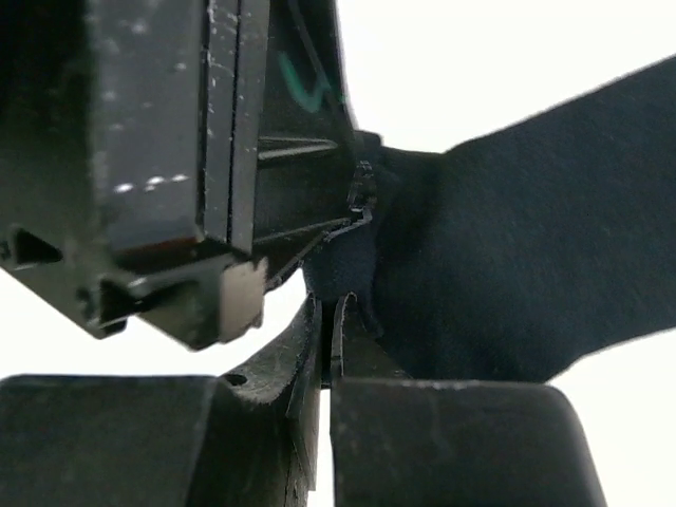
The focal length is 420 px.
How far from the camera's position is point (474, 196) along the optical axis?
0.138 metres

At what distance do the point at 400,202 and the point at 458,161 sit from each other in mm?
24

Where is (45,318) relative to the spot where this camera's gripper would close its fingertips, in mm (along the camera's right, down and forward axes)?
(-122, 10, 25)

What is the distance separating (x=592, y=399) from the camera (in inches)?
5.54

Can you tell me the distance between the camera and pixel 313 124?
0.300 ft

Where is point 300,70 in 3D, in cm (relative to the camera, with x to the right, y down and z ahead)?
(-0.9, -3.7, 8.4)

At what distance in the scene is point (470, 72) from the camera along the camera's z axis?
13.9cm

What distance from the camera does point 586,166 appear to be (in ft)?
0.435

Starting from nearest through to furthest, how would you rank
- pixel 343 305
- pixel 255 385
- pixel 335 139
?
1. pixel 255 385
2. pixel 335 139
3. pixel 343 305

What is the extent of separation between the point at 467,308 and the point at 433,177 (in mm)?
46

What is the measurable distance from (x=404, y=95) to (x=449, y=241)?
5.3cm

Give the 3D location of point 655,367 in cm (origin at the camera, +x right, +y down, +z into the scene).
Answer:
(10.3, 3.9, 13.7)

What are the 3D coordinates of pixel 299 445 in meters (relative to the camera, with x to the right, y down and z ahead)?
(-0.007, 0.028, 0.060)

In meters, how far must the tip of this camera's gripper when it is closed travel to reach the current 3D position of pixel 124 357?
0.092

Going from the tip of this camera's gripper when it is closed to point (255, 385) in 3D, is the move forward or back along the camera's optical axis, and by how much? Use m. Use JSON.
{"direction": "back", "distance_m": 0.080}

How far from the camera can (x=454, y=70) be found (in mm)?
140

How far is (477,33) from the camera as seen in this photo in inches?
5.44

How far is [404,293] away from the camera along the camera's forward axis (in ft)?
0.471

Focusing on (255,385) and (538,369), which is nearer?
(255,385)

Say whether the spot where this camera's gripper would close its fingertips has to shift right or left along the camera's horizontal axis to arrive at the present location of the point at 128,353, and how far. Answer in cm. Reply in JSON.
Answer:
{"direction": "left", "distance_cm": 8.4}

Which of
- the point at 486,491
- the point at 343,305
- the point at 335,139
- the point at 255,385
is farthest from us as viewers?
the point at 343,305

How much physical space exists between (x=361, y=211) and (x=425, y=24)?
70mm

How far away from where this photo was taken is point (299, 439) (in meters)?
0.059

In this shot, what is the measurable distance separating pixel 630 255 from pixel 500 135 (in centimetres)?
5.6

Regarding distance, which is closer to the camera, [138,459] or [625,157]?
[138,459]

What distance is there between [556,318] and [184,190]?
0.125 m
